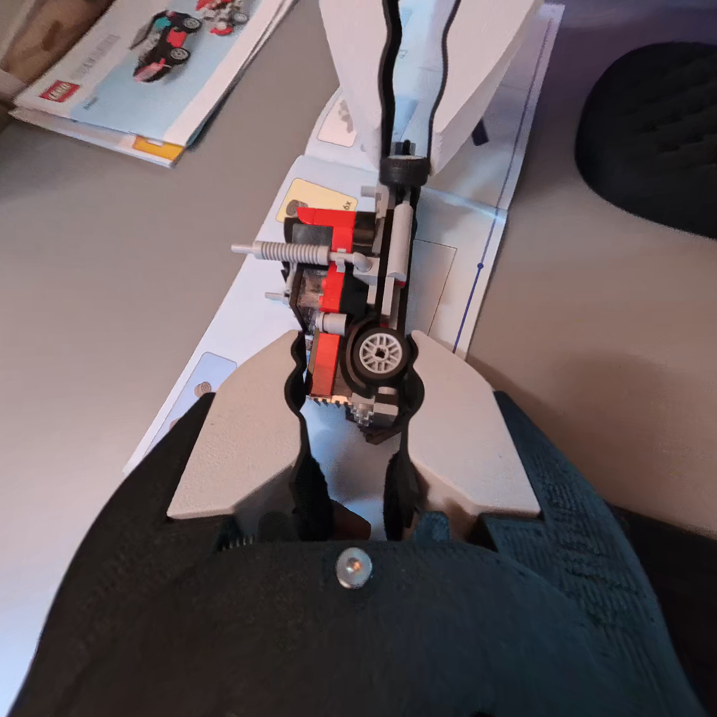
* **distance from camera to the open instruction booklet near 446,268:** 0.16 metres
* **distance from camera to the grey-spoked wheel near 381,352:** 0.11 metres
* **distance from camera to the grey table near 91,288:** 0.16 metres
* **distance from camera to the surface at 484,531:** 0.06 metres
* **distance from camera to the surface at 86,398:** 0.15 metres
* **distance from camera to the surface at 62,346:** 0.15 metres
